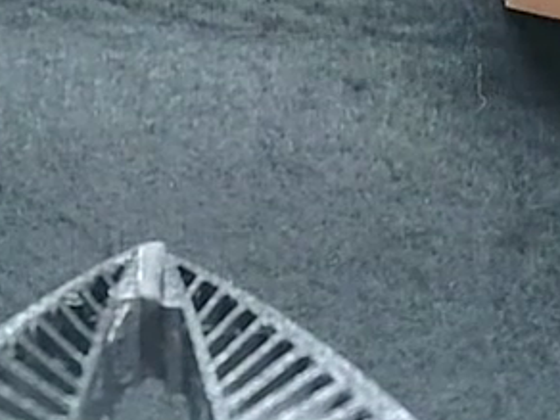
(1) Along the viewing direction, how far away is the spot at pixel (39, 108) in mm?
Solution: 191 millimetres
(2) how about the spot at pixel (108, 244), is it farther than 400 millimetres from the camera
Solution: nope
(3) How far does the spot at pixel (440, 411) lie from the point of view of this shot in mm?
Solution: 173 millimetres
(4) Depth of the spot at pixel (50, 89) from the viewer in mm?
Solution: 193 millimetres
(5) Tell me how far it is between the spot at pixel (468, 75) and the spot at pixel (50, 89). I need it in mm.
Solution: 96 millimetres
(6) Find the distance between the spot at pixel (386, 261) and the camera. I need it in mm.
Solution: 183 millimetres
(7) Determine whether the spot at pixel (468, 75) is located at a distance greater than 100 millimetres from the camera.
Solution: yep
